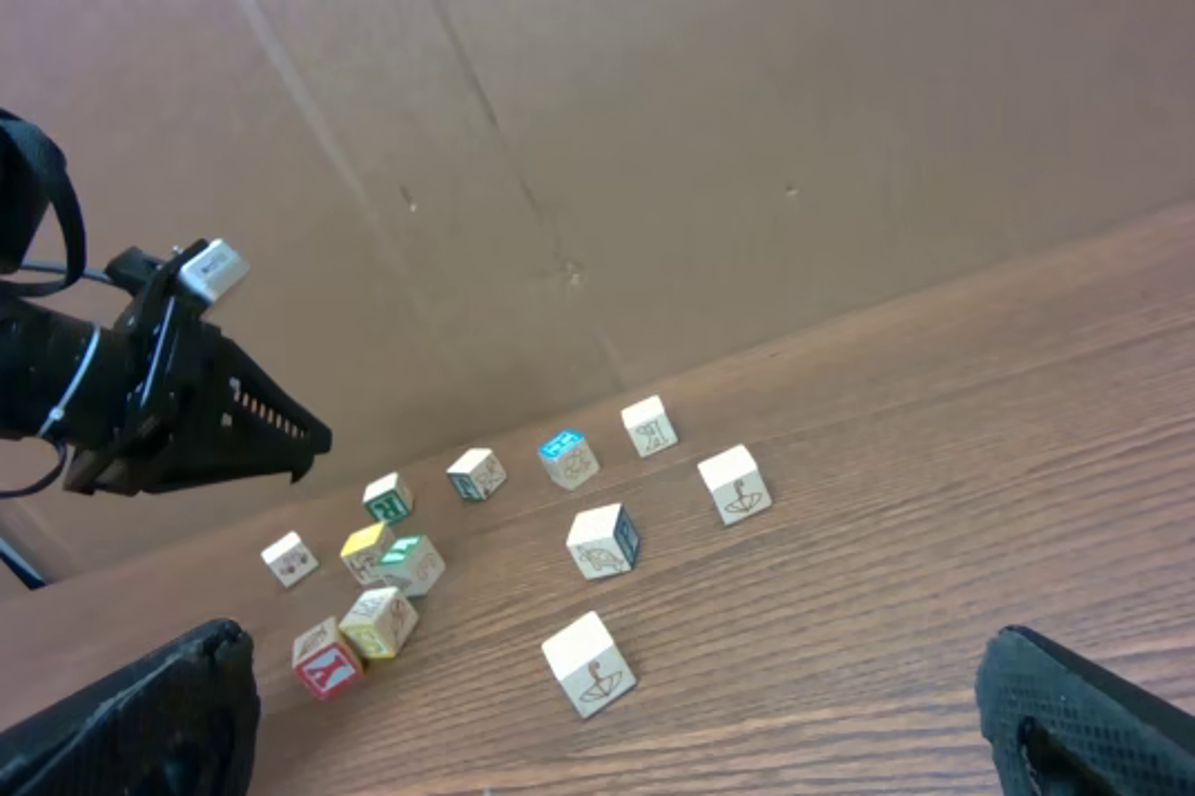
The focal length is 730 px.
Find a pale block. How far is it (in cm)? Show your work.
Position in the image: (594, 676)
Edge pixels: (566, 629), (611, 701)
Size in the image = √((611 - 566)² + (701 - 629)²) = 85 px
Physical size ≈ 3.9 cm
Depth = focal length × physical size / size in the image = 730 × 3.9 / 85 = 33.5 cm
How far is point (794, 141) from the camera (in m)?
0.54
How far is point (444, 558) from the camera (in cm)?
52.8
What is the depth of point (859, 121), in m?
0.53
